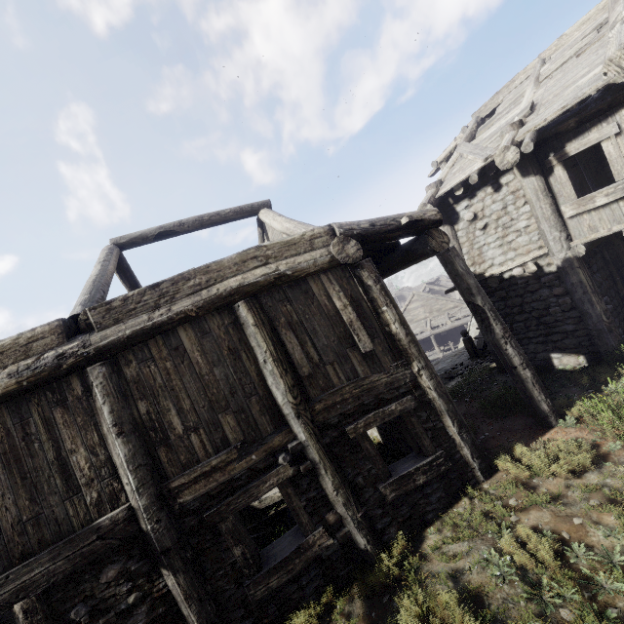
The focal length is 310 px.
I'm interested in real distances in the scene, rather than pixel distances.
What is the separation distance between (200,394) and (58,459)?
78.9 inches

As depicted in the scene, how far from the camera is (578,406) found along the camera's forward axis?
662cm

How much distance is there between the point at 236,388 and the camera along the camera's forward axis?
5.08 meters

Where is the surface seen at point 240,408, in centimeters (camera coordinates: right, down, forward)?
(-116, 155, 505)

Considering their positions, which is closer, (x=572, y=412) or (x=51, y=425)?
(x=51, y=425)

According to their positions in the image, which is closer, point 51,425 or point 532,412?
point 51,425

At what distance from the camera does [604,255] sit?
8.65 metres

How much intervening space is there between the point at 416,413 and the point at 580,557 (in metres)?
2.60

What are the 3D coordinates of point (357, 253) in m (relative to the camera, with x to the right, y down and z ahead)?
(0.85, -1.11, 5.85)

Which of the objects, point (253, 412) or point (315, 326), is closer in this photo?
point (253, 412)

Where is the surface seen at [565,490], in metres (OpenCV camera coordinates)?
(3.90, 2.76, 4.81)

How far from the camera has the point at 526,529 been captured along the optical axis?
4.34 metres

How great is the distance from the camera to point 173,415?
15.6ft

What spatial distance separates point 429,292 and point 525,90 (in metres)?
36.8

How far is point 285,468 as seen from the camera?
493 cm

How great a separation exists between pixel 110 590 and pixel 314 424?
11.4 feet

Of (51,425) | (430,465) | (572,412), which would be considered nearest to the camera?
(51,425)

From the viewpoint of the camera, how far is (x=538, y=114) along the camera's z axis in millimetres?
7641

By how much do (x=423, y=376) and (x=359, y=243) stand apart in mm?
2908

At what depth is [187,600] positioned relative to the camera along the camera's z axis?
14.0ft

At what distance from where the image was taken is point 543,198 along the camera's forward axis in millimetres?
7801

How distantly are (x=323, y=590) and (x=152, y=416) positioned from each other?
3712 millimetres

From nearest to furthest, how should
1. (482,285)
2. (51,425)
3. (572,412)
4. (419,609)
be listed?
1. (419,609)
2. (51,425)
3. (572,412)
4. (482,285)
